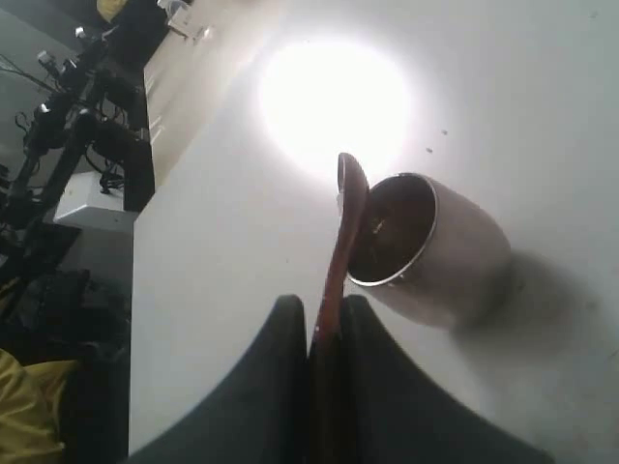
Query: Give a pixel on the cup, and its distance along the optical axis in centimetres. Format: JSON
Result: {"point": [426, 246], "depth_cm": 21.9}
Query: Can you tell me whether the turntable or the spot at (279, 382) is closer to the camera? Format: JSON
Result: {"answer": null}
